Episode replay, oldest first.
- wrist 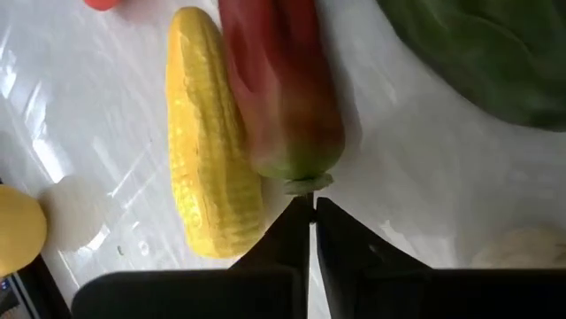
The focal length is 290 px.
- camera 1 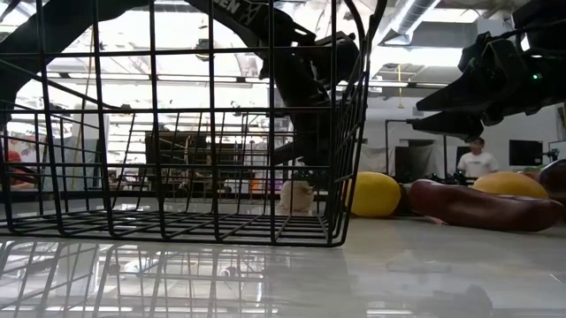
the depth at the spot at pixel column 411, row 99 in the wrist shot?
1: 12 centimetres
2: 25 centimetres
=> 1
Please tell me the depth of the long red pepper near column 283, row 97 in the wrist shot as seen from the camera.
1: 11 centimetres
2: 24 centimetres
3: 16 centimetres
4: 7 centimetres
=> 1
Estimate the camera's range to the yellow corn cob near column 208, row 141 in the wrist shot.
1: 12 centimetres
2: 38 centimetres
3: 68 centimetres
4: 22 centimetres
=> 1
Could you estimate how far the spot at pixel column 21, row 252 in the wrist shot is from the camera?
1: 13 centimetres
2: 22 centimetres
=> 2
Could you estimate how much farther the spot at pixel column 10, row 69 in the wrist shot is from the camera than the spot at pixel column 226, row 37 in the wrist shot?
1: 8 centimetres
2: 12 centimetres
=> 2
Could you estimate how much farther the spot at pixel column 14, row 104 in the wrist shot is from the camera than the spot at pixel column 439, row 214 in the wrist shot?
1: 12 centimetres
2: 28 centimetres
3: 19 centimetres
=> 1
